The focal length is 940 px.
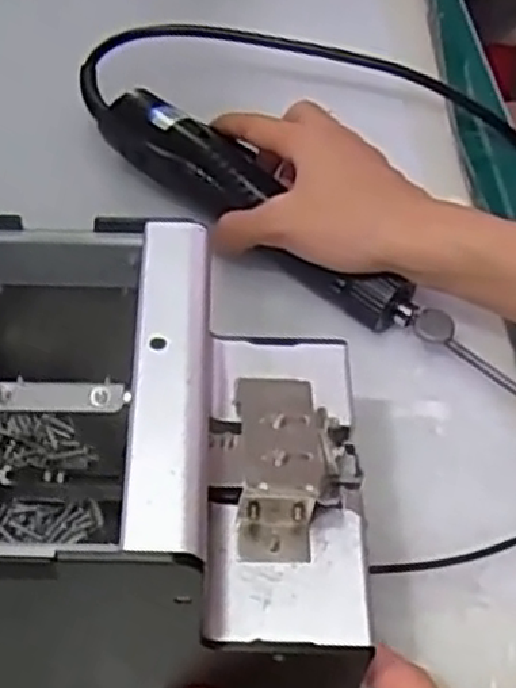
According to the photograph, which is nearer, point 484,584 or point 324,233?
point 484,584

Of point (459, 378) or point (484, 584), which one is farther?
point (459, 378)

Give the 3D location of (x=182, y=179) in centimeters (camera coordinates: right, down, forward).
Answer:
(-4.2, -8.9, 51.0)

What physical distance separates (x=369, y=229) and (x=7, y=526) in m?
0.21

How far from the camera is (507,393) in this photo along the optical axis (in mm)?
446

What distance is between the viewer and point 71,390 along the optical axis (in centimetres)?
29.4

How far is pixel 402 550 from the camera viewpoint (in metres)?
0.40

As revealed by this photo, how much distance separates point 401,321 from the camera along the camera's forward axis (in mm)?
466

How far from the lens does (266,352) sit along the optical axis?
1.216 feet

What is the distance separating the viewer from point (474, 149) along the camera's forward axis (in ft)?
1.90

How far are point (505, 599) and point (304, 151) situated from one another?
0.23 metres

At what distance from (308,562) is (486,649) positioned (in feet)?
0.36

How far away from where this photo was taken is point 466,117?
573 millimetres

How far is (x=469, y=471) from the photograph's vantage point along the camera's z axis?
1.409ft

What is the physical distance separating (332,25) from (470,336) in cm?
27.4

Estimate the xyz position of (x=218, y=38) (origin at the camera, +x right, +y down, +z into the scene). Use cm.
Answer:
(-2.4, -18.4, 56.6)

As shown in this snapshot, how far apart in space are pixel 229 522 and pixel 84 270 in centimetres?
10.1

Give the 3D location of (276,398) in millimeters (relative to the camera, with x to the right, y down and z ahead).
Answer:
(6, 19, 328)

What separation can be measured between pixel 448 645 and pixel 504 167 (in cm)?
29.9

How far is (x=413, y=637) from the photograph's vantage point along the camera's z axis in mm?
384
